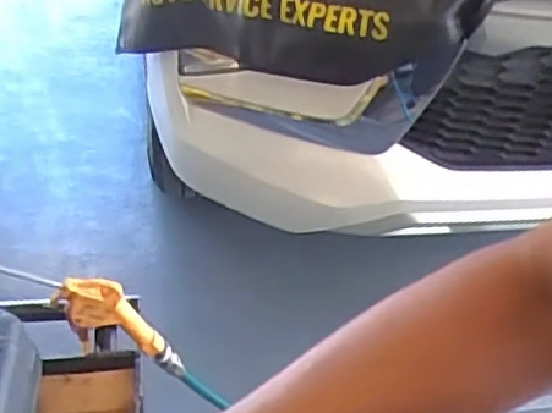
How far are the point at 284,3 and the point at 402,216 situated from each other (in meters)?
0.444

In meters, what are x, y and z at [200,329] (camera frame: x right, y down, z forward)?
(-0.198, 0.321, 1.984)

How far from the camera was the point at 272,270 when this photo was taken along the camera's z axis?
1.932 meters

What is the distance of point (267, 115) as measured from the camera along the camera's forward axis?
1.360m

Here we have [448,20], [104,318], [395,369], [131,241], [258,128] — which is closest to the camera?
[395,369]

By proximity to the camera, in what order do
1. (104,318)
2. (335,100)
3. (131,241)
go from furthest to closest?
(131,241), (335,100), (104,318)

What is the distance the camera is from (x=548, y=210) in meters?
1.418

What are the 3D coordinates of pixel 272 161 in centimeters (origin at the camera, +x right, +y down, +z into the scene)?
(-0.7, -8.5, 144.3)

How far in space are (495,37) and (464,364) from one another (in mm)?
884

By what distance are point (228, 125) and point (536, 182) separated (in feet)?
1.897

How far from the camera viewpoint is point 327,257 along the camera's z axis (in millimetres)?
1917

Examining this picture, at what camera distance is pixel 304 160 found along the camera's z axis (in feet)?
4.663

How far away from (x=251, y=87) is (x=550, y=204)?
598mm

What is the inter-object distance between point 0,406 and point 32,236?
1.549 m

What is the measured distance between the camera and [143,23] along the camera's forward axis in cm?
135.0

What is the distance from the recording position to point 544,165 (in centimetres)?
135.9

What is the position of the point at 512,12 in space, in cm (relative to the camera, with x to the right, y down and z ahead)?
(36.9, -30.3, 118.1)

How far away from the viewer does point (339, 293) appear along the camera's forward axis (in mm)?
1996

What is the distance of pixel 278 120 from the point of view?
1.362 m

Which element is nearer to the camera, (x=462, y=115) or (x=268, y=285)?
(x=462, y=115)

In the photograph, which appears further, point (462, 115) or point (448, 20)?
point (462, 115)

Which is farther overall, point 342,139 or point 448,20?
point 342,139

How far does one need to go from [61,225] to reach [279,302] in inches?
24.20
